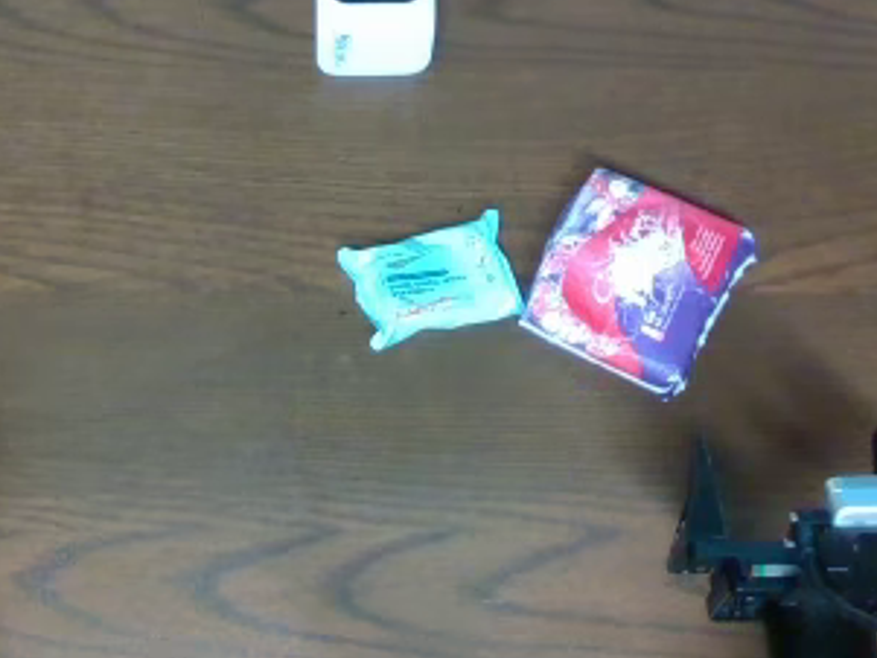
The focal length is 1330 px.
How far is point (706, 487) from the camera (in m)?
0.731
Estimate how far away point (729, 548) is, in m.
0.703
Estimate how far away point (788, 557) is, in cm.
69.9
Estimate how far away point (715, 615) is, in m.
0.745
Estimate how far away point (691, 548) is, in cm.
70.7
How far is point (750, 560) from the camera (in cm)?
70.0
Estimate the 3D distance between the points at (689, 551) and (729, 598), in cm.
3.6
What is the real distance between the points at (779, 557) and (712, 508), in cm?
4.3
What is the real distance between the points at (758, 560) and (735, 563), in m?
0.012
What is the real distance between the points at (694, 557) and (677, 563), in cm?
2.0
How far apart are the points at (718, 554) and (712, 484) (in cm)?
4.1
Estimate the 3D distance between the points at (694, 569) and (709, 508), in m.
0.038
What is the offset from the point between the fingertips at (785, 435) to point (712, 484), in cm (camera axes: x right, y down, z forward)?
-5.2, 2.6, -3.2
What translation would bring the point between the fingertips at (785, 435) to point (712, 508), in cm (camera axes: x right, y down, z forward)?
-5.6, 3.7, -4.4
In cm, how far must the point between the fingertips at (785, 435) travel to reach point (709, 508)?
8.1
